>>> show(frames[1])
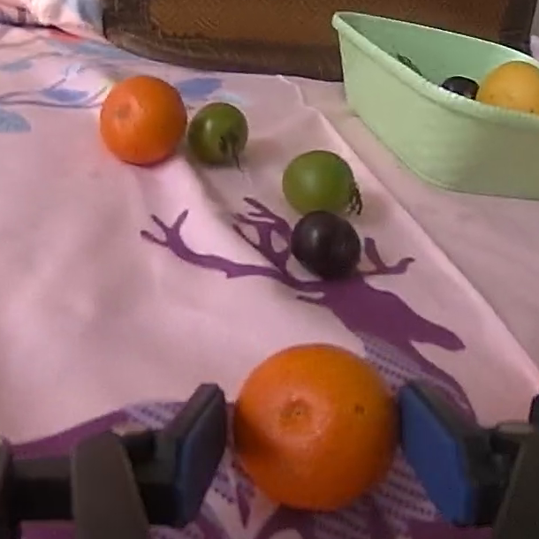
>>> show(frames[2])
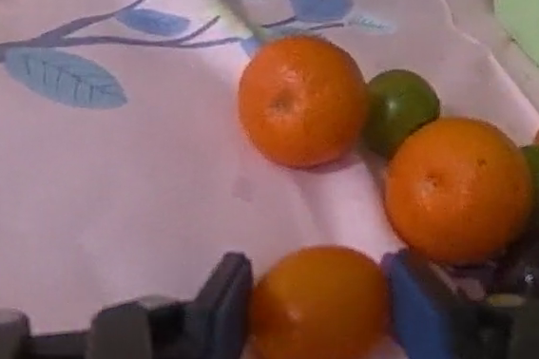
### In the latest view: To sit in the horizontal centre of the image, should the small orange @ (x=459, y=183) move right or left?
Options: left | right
left

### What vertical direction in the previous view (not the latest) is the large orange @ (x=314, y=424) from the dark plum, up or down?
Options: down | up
down

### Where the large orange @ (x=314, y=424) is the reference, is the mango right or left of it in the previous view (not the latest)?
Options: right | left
right

